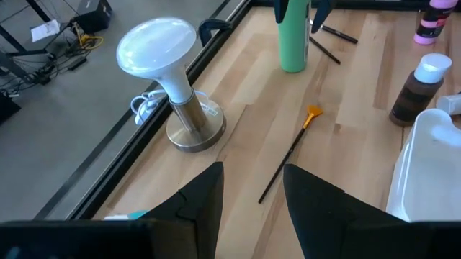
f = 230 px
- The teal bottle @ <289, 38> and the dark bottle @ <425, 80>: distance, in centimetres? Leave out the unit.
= 19.4
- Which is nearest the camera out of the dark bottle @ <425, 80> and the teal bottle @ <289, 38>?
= dark bottle
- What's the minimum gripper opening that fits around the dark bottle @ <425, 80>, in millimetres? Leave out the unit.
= 34
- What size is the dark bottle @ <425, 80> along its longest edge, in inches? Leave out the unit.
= 3.9
